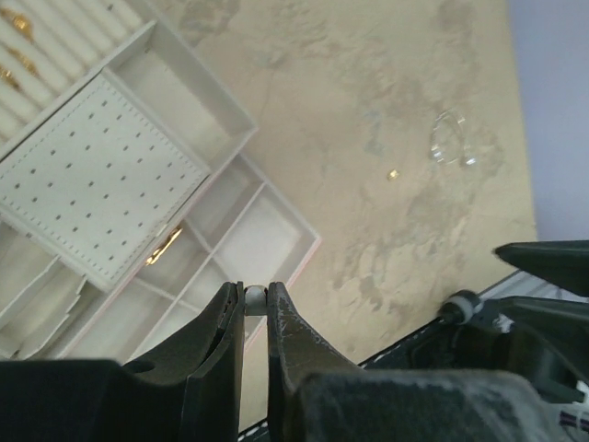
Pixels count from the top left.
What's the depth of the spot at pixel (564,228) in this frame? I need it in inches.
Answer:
27.0
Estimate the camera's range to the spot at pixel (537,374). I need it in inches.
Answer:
17.1
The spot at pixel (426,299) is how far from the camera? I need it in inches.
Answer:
21.2
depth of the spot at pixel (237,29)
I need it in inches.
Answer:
15.1
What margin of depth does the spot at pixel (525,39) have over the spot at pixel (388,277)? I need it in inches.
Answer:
6.4
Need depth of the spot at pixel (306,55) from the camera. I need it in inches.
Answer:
16.9
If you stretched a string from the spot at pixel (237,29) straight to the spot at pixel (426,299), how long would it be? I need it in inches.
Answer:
16.0
